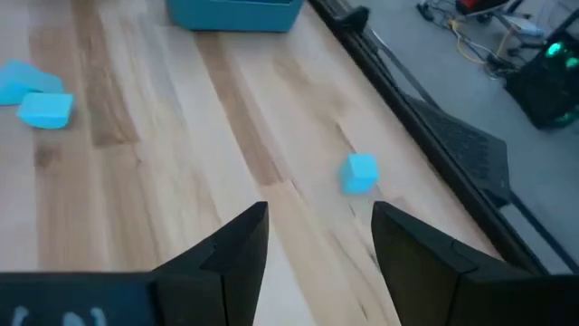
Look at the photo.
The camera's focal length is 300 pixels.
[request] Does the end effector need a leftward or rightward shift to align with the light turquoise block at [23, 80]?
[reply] left
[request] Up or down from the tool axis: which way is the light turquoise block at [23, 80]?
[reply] up
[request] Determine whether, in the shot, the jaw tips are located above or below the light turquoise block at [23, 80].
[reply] below
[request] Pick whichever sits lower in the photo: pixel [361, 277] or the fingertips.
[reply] pixel [361, 277]
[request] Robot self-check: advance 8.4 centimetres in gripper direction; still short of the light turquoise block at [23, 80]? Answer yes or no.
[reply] yes
